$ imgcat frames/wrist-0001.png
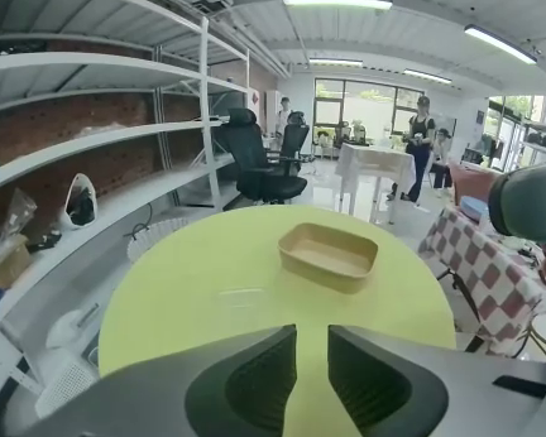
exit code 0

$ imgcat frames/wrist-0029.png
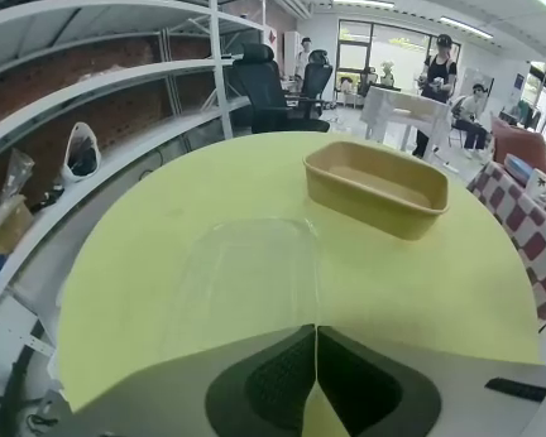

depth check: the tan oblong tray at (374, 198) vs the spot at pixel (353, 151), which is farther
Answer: spot at pixel (353, 151)
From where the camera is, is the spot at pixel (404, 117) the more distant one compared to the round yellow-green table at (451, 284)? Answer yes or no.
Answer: yes
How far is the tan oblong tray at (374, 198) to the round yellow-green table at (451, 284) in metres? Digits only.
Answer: 0.11
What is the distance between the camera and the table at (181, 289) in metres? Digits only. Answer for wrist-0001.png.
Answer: 0.31
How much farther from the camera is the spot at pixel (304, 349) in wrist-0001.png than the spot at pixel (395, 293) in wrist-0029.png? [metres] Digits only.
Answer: 0.07
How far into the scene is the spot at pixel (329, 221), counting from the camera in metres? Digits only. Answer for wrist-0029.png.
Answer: 0.20
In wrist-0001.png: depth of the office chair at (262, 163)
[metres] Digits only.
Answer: 1.94
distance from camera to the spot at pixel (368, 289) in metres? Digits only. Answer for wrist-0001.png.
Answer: 0.27
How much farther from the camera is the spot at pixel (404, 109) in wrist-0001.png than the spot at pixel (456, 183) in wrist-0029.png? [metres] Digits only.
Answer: 4.22
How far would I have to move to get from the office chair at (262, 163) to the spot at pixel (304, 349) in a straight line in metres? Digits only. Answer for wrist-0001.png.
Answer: 1.88
